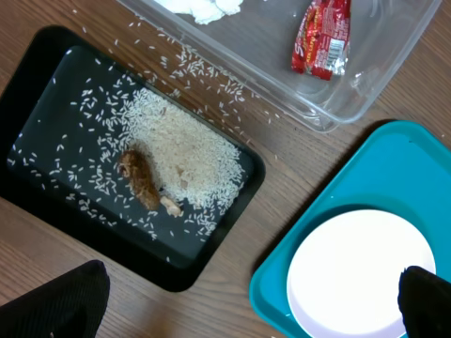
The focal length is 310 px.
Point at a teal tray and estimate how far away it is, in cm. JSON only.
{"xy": [403, 177], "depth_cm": 37.8}
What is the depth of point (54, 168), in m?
0.350
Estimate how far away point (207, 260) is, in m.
0.373
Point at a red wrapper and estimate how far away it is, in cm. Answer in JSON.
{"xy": [324, 31], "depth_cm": 31.9}
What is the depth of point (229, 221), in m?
0.369
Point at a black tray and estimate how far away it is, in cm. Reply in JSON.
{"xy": [34, 116], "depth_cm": 34.0}
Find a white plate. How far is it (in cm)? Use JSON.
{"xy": [353, 256], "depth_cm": 38.7}
